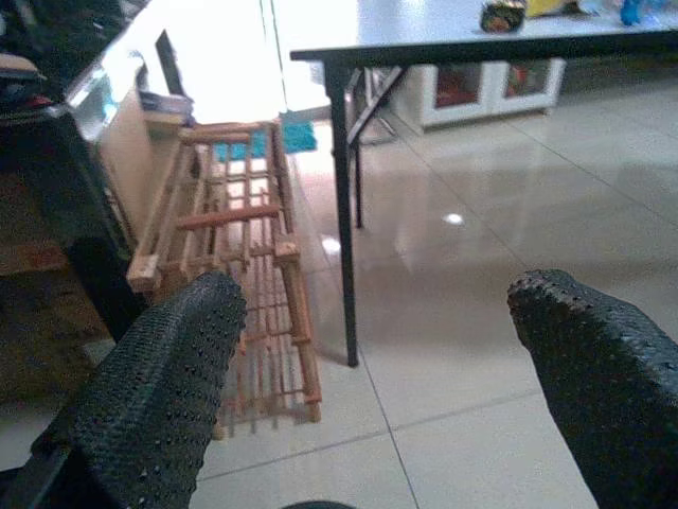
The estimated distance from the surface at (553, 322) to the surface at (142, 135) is 1017 mm.
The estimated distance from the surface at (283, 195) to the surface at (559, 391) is 782 mm.
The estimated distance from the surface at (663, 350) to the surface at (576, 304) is 15 mm.
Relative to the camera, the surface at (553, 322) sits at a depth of 83 mm.
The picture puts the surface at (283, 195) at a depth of 834 mm.
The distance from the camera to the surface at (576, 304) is 77 mm.
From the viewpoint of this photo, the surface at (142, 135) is 937 mm away.
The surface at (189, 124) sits 1103 mm from the camera.
